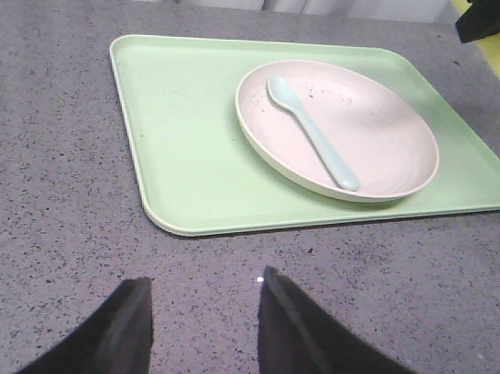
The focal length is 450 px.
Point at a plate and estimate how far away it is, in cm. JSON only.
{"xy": [375, 131], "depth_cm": 47.3}
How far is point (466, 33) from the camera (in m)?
0.387
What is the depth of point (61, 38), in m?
0.479
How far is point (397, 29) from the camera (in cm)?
67.3
